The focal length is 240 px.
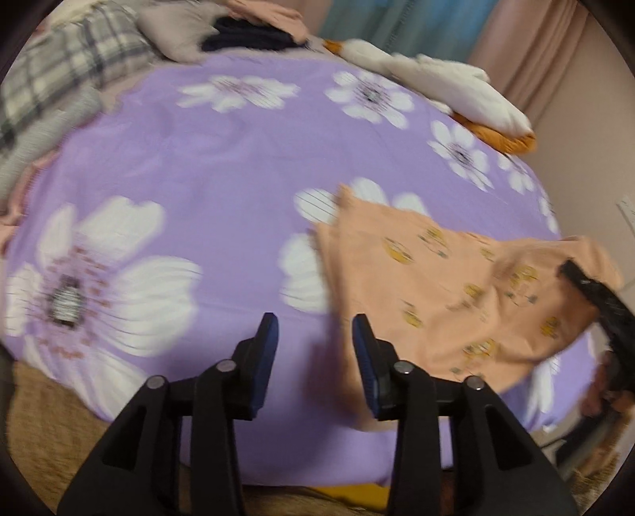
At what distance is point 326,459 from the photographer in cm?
12.1

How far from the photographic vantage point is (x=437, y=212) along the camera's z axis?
1.085 ft

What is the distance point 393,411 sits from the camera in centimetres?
6.5

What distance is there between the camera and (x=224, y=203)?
0.710 feet

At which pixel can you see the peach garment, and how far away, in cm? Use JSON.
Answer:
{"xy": [445, 294], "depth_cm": 21.1}

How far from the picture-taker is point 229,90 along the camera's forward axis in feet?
1.229

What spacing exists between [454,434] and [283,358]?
4.80 inches

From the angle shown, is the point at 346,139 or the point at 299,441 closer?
the point at 299,441

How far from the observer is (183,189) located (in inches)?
8.28

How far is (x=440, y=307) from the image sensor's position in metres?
0.198

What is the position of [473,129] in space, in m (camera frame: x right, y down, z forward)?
(0.507, -0.424, 0.594)

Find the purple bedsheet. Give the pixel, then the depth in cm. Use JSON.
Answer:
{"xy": [222, 167], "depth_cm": 24.4}

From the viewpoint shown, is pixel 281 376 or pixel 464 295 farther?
pixel 464 295

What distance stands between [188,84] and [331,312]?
1.719 feet

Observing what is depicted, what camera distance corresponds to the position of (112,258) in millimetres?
147

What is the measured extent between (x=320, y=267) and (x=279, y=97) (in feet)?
1.306

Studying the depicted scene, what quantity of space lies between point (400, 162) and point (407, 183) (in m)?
0.067

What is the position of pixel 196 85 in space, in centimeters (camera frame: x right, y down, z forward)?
(-25.1, -35.6, 35.9)

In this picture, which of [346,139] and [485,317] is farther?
[346,139]
